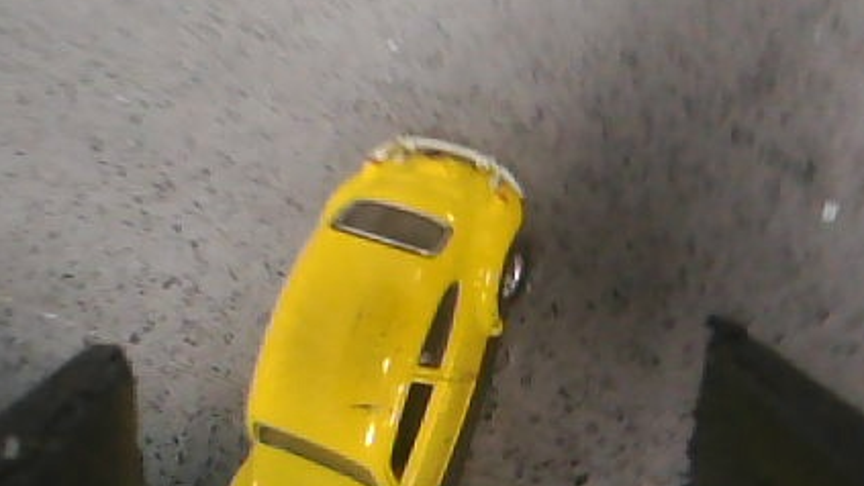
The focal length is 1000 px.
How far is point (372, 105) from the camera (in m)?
0.251
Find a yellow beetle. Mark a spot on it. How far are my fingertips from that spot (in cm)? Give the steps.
Where the fingertips would meet: at (401, 459), depth: about 11.6 cm
Yellow beetle: at (411, 266), depth: about 19.9 cm
Ahead = object depth - fingertip depth = 19.9 - 11.6 = 8.3 cm
Right of the fingertips: about 0.2 cm
Down from the fingertips: about -1.5 cm
Straight-line distance = sqrt(ahead^2 + right^2 + down^2) = sqrt(8.3^2 + 0.2^2 + (-1.5)^2) = 8.4 cm
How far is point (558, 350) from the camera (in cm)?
22.0
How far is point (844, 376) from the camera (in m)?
0.199
